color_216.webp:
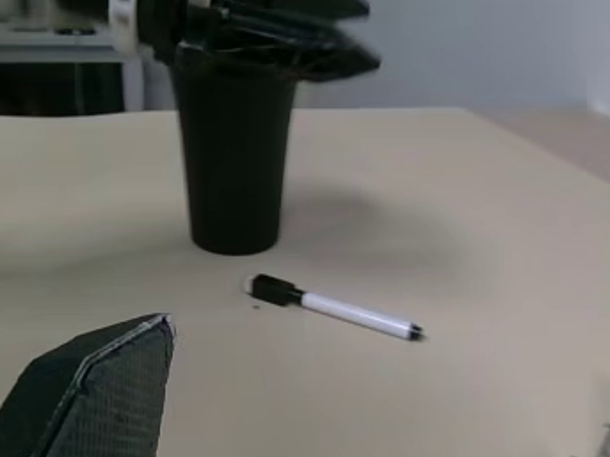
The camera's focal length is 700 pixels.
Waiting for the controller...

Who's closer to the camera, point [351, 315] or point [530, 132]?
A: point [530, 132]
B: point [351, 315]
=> B
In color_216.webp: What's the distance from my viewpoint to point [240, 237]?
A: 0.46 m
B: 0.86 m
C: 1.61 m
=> A
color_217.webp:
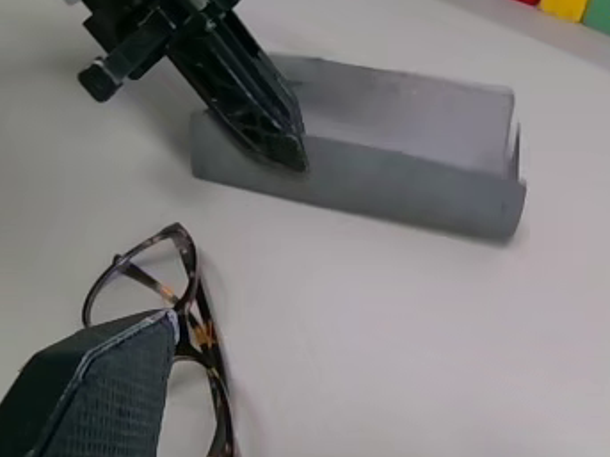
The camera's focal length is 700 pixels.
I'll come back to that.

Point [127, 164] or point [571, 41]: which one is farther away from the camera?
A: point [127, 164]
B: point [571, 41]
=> B
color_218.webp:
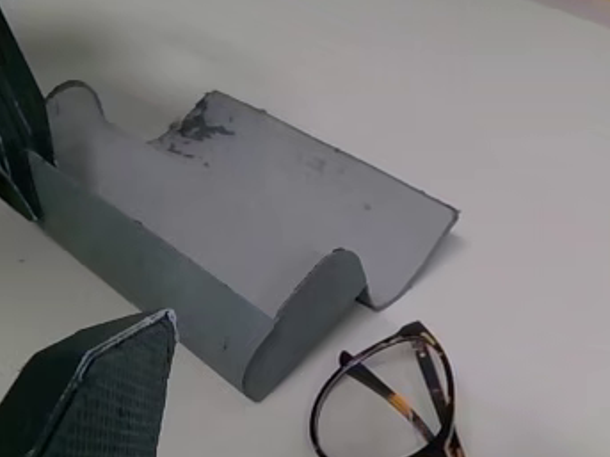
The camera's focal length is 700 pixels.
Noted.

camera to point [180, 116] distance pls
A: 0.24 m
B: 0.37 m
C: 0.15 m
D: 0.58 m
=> B
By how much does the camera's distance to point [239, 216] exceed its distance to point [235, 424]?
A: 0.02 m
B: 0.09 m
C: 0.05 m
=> B
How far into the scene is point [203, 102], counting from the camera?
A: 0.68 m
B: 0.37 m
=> B
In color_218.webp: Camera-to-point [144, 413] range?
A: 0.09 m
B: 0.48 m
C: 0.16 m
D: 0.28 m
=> A
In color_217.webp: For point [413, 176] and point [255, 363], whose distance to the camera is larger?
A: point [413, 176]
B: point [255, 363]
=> A
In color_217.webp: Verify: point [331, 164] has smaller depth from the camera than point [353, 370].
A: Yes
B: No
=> B
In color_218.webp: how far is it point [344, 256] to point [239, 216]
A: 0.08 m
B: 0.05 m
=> A
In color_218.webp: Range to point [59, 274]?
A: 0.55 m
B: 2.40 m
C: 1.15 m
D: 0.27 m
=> D
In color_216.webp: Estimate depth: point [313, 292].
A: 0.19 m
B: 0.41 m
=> B
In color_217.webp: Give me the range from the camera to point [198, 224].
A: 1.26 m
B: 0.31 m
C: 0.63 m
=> B
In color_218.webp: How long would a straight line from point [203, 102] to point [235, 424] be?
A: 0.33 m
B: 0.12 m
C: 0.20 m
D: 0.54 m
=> C
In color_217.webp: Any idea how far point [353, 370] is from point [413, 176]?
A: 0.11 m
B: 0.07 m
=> A
